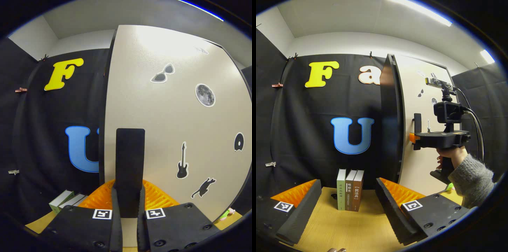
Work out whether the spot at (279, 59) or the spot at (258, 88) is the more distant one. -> The spot at (279, 59)
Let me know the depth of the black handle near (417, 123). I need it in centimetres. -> 43.7 cm
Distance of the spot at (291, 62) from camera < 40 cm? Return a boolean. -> False
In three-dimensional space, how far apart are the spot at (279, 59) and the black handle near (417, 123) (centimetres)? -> 121.3 cm
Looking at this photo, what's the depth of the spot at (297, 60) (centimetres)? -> 68.9 cm
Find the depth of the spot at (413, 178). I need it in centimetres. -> 46.4 cm
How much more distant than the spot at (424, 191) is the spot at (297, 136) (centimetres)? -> 16.5 cm
